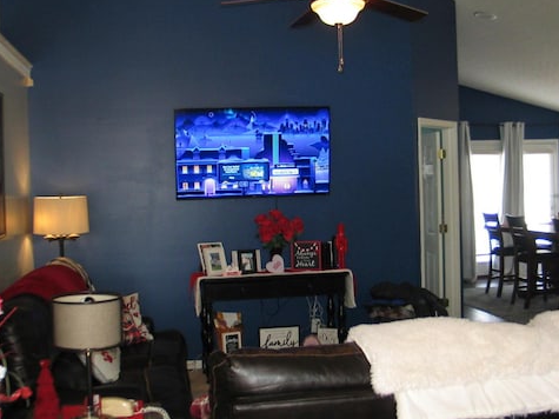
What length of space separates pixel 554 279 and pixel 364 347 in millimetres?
5754

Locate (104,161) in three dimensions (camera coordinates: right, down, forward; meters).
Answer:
(-1.42, -0.39, 5.28)

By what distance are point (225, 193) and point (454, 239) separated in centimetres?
219

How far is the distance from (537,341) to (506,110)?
26.6ft

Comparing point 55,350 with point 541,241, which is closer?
point 55,350

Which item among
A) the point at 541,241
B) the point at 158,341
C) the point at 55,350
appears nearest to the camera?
the point at 55,350

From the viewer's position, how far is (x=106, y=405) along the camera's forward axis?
7.96 ft

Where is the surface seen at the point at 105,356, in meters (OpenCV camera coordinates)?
(-0.85, 0.72, 3.18)

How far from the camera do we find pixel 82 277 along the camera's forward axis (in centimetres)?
445

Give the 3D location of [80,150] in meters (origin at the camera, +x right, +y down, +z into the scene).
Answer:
(-1.61, -0.48, 5.25)

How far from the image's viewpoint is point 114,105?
208 inches

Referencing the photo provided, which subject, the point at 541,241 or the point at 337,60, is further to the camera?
the point at 541,241

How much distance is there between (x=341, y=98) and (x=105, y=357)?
3.16m

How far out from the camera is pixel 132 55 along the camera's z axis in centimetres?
528

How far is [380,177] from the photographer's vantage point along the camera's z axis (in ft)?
18.2

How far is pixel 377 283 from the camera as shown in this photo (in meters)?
5.56

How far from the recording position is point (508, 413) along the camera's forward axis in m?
1.76

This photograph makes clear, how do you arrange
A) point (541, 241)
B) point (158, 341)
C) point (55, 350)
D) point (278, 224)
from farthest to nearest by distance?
point (541, 241)
point (278, 224)
point (158, 341)
point (55, 350)

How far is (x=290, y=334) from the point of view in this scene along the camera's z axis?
5386 millimetres

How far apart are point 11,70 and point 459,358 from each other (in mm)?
4003

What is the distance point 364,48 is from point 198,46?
1405 millimetres

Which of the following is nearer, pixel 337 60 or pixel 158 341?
pixel 158 341

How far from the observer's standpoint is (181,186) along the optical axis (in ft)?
17.4
